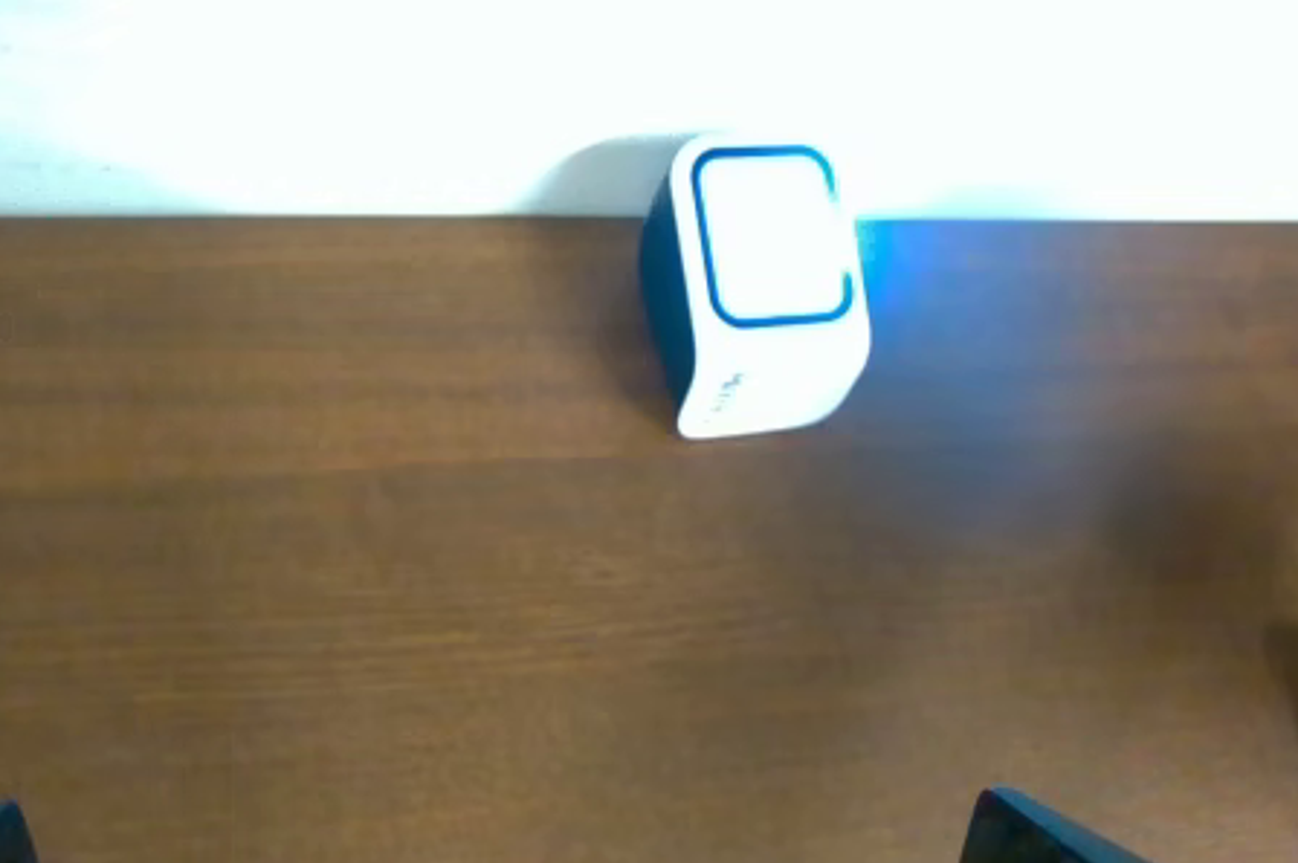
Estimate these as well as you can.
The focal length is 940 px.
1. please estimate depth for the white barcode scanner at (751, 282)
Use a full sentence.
The white barcode scanner at (751, 282) has a depth from the camera of 17.4in.
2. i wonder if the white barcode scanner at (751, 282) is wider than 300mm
No
